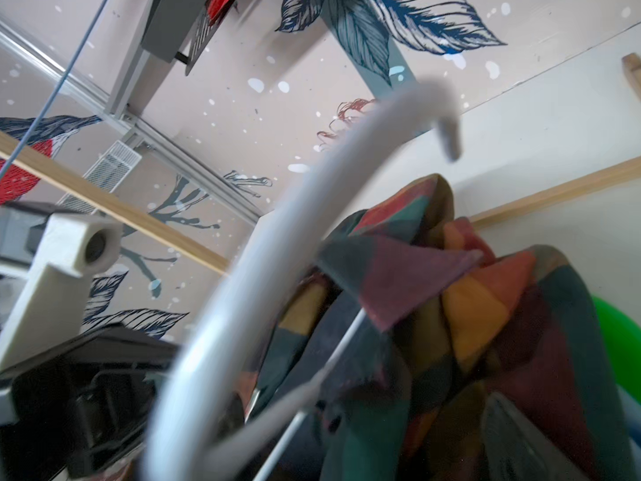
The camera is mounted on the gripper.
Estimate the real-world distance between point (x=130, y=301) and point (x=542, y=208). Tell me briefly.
Close to 83.3 centimeters.
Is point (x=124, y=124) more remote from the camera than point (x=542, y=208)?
Yep
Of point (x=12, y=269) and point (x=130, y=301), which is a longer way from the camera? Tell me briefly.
Point (x=130, y=301).
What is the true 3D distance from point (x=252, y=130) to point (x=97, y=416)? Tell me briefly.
About 64.1 centimeters, straight-line.
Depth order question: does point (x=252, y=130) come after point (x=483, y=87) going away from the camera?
Yep
